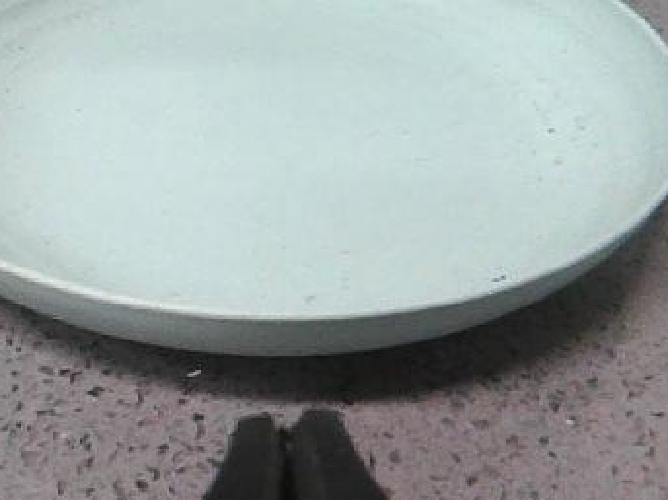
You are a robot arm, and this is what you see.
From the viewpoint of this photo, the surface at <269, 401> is 7 inches away.
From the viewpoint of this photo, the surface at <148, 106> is 10 inches away.
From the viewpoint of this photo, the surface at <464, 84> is 11 inches away.
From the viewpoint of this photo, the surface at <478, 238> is 9 inches away.
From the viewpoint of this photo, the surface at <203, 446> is 7 inches away.
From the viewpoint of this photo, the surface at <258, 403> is 7 inches away.
